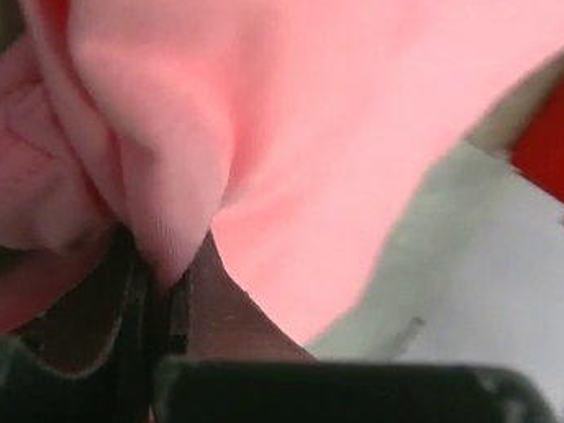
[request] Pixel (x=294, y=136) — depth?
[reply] 167 mm
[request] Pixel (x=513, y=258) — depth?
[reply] 825 mm
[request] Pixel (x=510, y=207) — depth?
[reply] 816 mm
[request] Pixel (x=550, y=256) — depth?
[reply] 806 mm
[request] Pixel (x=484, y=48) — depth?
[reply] 225 mm
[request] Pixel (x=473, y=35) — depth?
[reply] 213 mm
